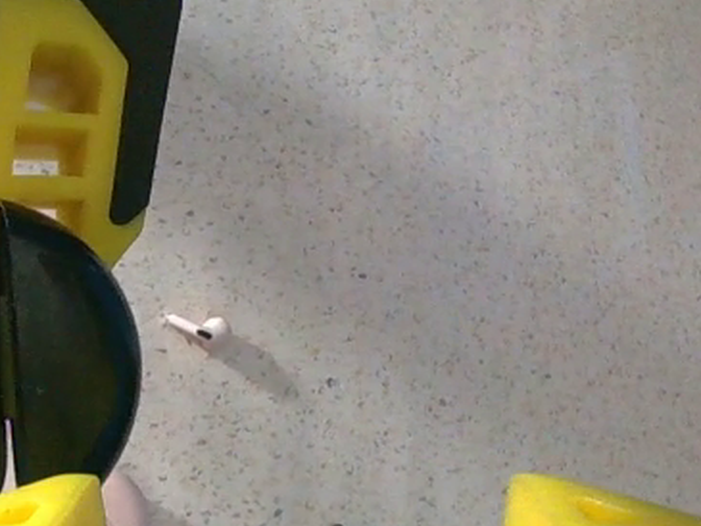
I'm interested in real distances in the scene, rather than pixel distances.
**Distance from pixel (277,415) to pixel (290,185)? Spell it out.**
Five inches

**How far is pixel (302,444) from me, looking through this camera? Spell it out.**
Fifteen inches

**Which of pixel (609,390) and pixel (290,185) is at the front, depth-wise?**
Pixel (290,185)

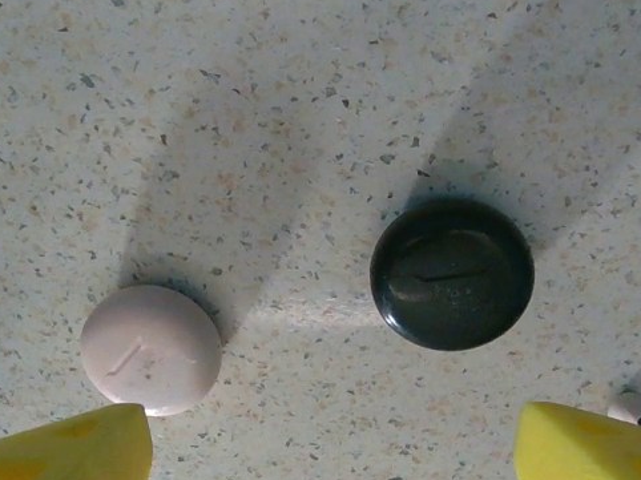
**Distance from the pale-pink charging case at (150,349) to pixel (539,232)? Spell it out.**
Five inches

**How far is pixel (555,233) from me, looking through this camera? Spell it out.**
Six inches

**Which of the table at (428,71) and the pale-pink charging case at (150,349) is at the front, depth-wise?**
The table

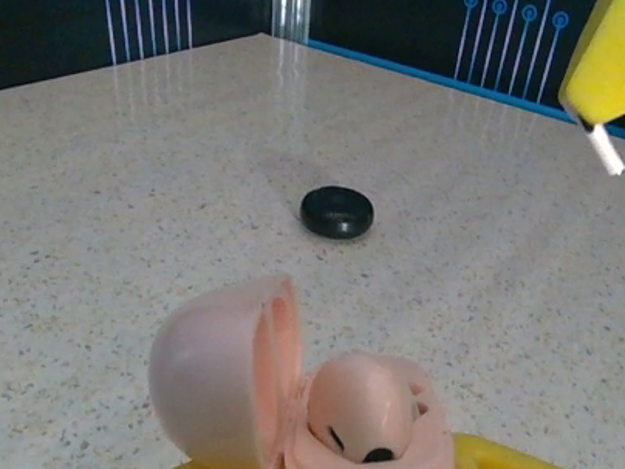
**Distance from the black disc at (338,211) to pixel (305,146)? Spell it out.**
Six inches

**How far is the black disc at (338,211) from me, looking through this camera? Spell it out.**
Fifteen inches

**Which of the seated earbud at (359,410) and pixel (174,273) is at the front, depth-wise?**
The seated earbud at (359,410)

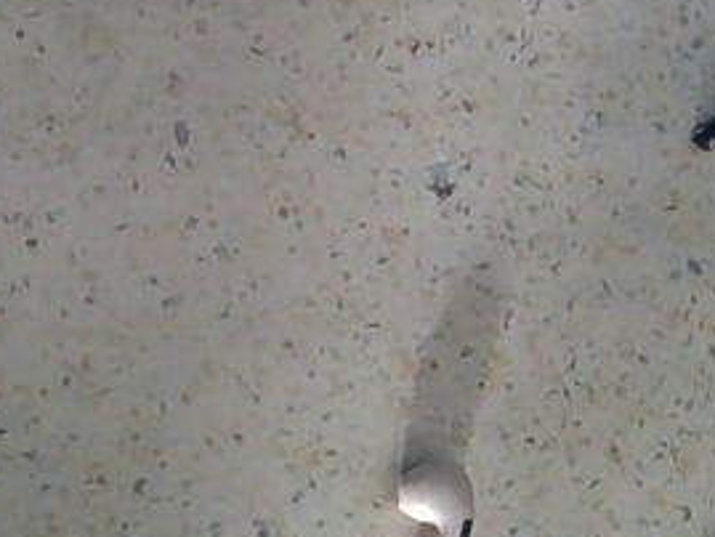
**Distance from the white earbud at (437,519) to pixel (612,166)? Spell it out.**
Four inches

**How far is the white earbud at (437,519) from me, looking through this camera? Spell it out.**
Nine inches

